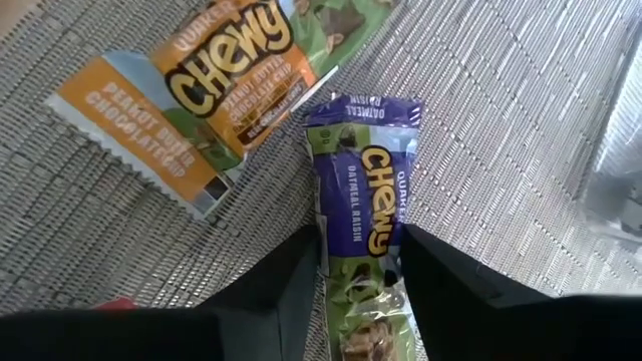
Operator: How does the arm need to move the fingertips, in the gripper frame, to reach the orange-and-green bar at (201, 70)?
Robot: My fingers reach the orange-and-green bar at (201, 70) once I move 39 millimetres left, 53 millimetres up and 18 millimetres back.
Operator: Is the purple granola bar at (363, 216) at a distance of less than 10 millimetres from the tips of the gripper fingers?
Robot: No.
